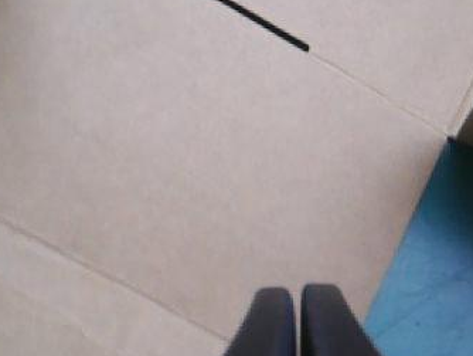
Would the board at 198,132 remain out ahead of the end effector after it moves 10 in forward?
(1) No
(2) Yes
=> 1
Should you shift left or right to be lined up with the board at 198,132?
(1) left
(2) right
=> 1
